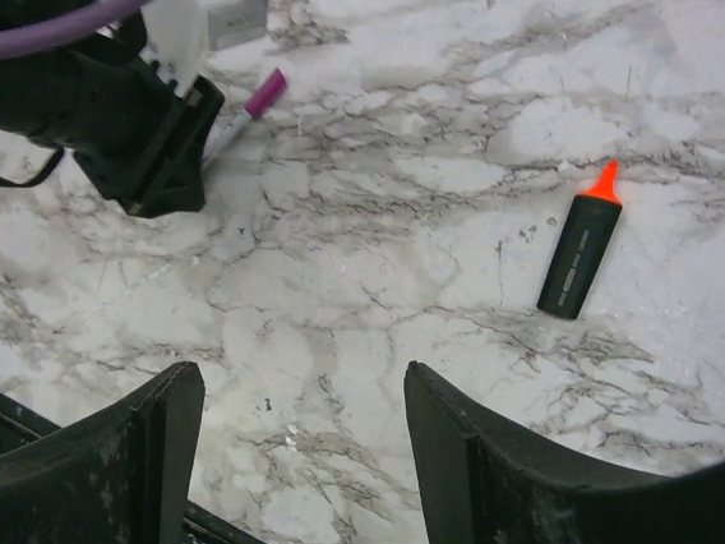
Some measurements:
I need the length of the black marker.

10.2 cm

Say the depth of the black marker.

29.8 cm

